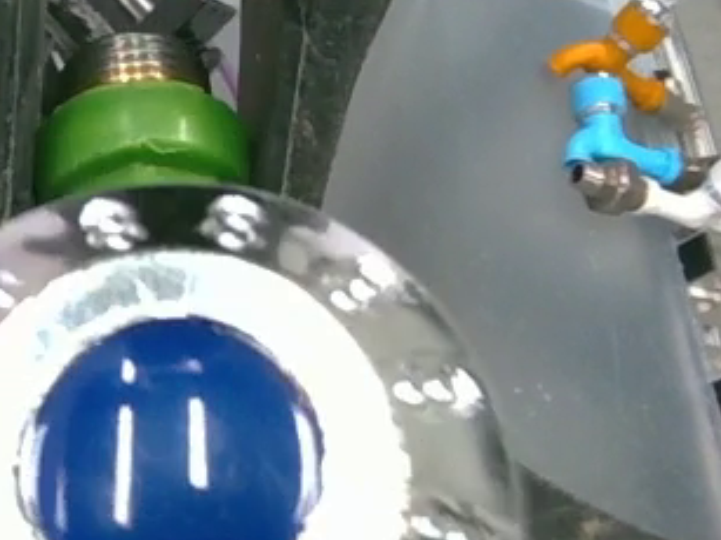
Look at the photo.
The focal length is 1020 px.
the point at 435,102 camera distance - 28.1 inches
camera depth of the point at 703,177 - 30.1 inches
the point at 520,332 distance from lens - 25.8 inches
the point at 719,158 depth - 30.6 inches
